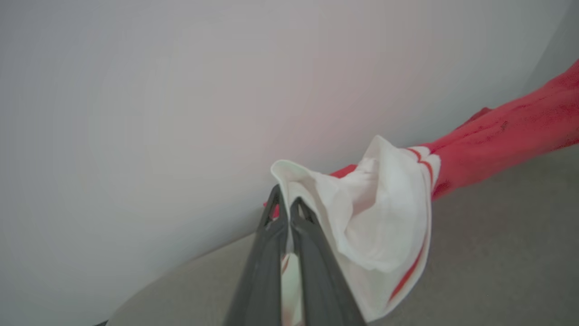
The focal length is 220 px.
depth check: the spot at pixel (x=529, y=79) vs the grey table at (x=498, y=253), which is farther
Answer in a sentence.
Depth comparison of the spot at pixel (x=529, y=79) and the grey table at (x=498, y=253): the farther is the spot at pixel (x=529, y=79).

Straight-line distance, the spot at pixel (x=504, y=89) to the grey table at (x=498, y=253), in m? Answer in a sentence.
The 3D distance between the spot at pixel (x=504, y=89) and the grey table at (x=498, y=253) comes to 0.347 m.

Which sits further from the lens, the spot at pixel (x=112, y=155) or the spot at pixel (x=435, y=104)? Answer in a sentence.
As for the spot at pixel (x=435, y=104) and the spot at pixel (x=112, y=155), the farther away is the spot at pixel (x=435, y=104).

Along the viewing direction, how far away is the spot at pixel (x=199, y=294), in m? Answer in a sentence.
Relative to the camera, the spot at pixel (x=199, y=294) sits at a depth of 0.293 m.

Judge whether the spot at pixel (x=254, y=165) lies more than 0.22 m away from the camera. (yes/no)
Yes

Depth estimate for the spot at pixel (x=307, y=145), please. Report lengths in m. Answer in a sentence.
Measured from the camera, the spot at pixel (x=307, y=145) is 0.386 m away.

